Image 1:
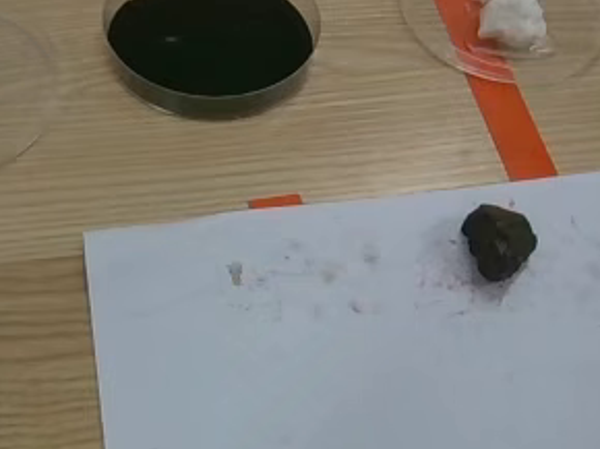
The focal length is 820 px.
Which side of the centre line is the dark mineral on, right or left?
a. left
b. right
b.
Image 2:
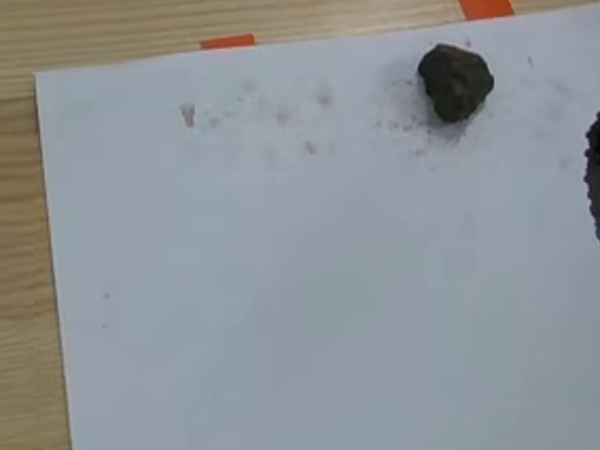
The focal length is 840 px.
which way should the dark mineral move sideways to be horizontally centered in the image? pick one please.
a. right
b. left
b.
